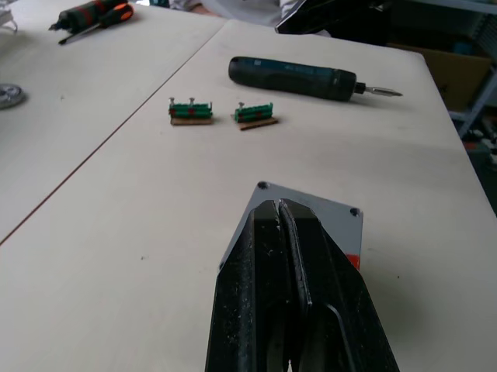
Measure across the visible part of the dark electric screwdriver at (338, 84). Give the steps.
Physical size ≈ 24.2 cm
Edges: (228, 69), (400, 93)
Size in pixels = √((400 - 228)² + (93 - 69)²) = 174 px
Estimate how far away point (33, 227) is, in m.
0.230
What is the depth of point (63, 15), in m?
0.465
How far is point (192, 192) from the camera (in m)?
0.269
